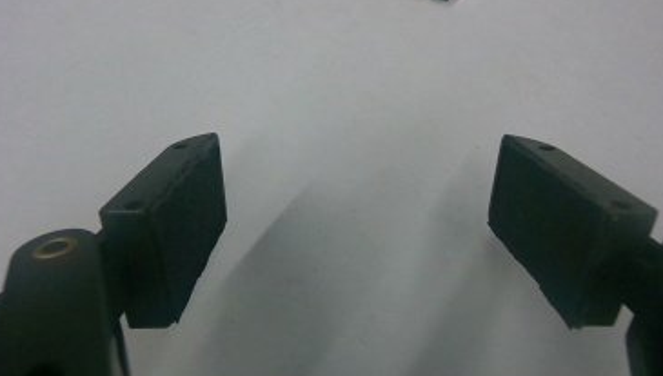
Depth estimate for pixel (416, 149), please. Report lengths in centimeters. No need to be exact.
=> 12
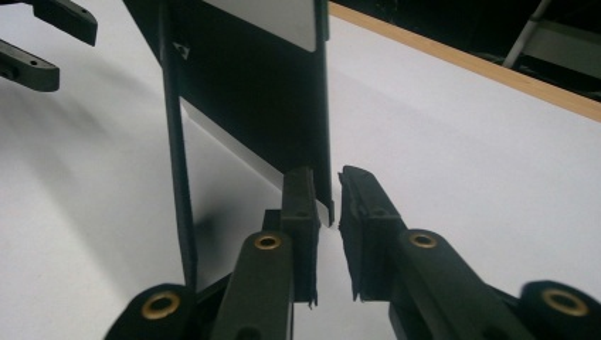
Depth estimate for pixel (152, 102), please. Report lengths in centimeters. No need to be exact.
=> 27
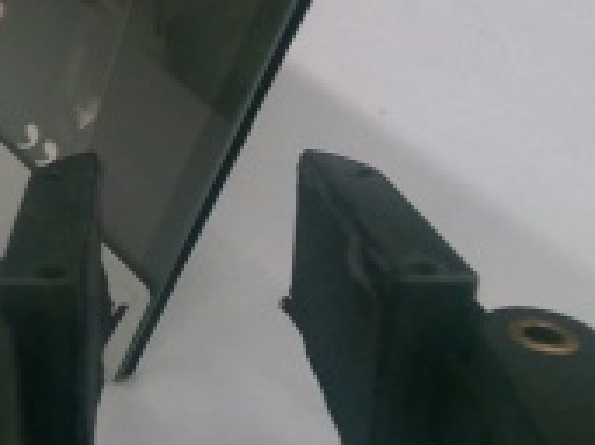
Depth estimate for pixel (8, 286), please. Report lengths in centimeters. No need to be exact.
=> 7
